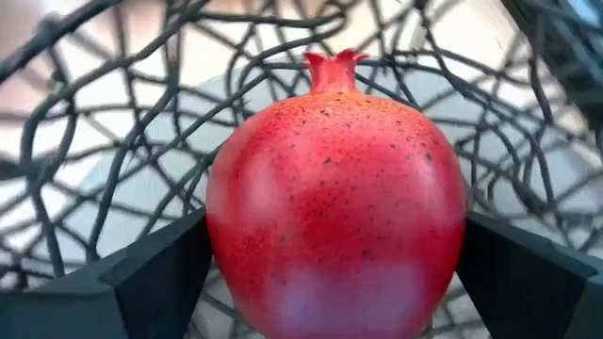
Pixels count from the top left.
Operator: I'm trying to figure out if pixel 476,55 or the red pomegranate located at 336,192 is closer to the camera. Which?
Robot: Pretty sure it's the red pomegranate located at 336,192.
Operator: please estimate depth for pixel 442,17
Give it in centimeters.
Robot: 22.4 centimeters or so.
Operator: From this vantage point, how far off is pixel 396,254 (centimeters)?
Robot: Looks like 7.1 centimeters.
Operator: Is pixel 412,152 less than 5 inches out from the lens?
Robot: Yes.
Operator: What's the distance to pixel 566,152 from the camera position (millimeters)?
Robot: The depth is 178 millimeters.
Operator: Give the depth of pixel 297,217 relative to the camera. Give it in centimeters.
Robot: 7.0 centimeters, roughly.
